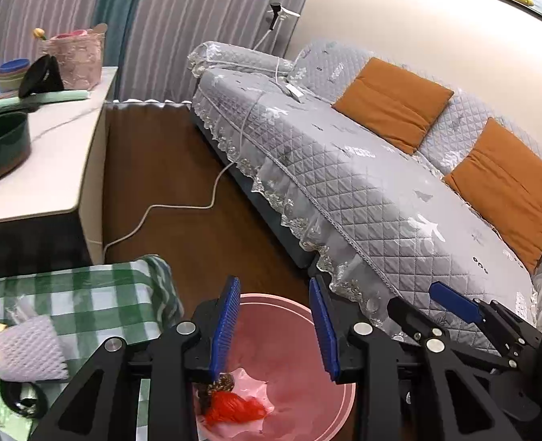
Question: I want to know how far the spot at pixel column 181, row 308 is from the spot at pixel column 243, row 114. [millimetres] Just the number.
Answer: 741

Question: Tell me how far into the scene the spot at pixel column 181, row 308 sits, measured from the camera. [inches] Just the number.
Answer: 16.3

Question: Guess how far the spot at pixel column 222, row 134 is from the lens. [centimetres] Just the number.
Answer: 105.6

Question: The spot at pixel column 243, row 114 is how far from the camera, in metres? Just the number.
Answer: 0.886

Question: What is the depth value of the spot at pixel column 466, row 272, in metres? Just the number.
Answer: 0.344

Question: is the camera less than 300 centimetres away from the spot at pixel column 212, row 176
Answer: yes

